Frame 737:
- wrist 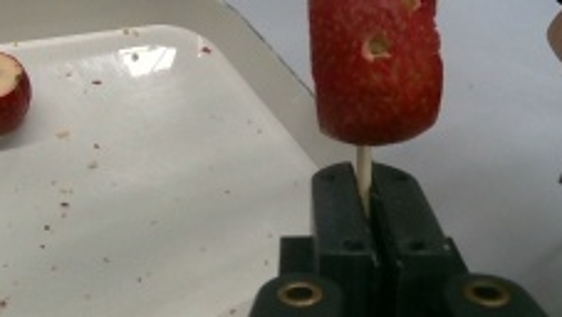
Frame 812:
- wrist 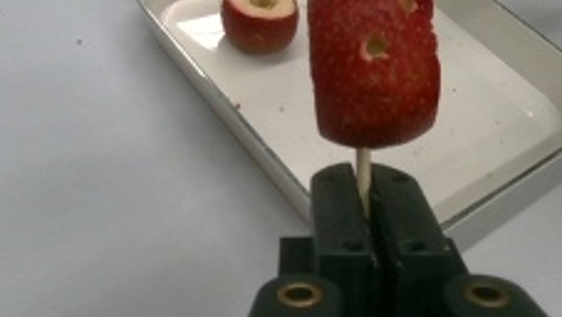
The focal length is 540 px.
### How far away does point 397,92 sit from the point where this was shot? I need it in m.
0.079 m

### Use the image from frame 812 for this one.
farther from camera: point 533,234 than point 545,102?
No

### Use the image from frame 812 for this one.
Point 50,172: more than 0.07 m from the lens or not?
Yes

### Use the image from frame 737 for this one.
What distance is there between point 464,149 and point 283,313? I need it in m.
0.212 m

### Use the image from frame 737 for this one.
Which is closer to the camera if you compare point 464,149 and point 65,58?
Point 65,58

